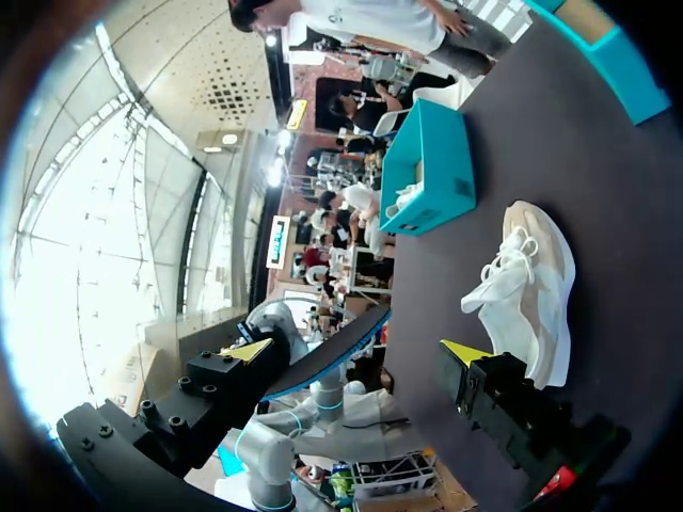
Input: Estimate the distance from the camera to the shoe at pixel column 530, row 289. Use feet.
Output: 0.7
Input: Find the distance between the shoe at pixel column 530, row 289 and the spot at pixel column 229, row 335. Use feet.
Output: 25.5
Input: In terms of distance from the camera, by what margin does the spot at pixel column 272, row 142 exceed the teal box at pixel column 432, row 164 in feet?
Output: 17.0
Input: Which one is farther, camera-wise: the spot at pixel column 229, row 335 or the spot at pixel column 396, row 232?
Output: spot at pixel column 229, row 335
Input: What distance is the spot at pixel column 174, row 318 from the camera at in feet?
Output: 13.6
Input: Is the spot at pixel column 386, row 282 more than 5 ft from where the picture was taken? Yes or no?
Output: Yes
